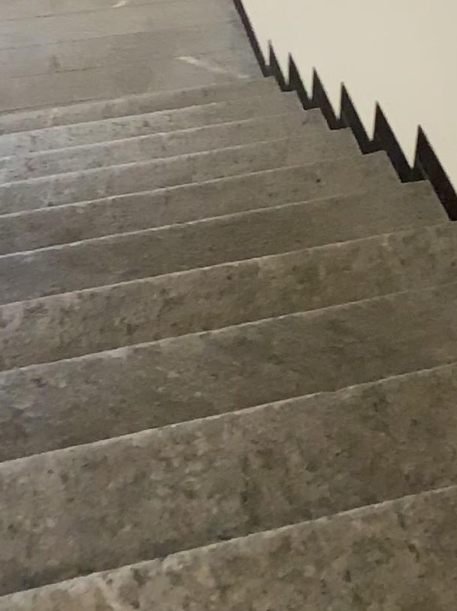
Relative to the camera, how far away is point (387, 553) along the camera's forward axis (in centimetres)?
152

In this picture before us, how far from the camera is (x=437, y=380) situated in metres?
1.94

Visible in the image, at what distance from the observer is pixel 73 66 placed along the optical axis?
4.68 meters

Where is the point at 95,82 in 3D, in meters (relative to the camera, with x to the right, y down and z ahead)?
(-0.51, -0.84, 4.52)

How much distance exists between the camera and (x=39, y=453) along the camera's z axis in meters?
1.92

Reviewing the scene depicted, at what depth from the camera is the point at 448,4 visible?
8.67 feet

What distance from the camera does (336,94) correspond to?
368 cm

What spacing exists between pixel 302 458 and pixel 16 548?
418mm

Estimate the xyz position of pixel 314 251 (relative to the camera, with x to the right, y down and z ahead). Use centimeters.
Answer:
(19, -12, 263)

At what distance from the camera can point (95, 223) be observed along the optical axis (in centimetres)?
300

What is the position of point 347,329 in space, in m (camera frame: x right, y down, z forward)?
(0.22, 0.04, 2.21)

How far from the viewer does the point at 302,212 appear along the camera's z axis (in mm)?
2908

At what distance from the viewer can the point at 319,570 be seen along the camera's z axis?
1507mm
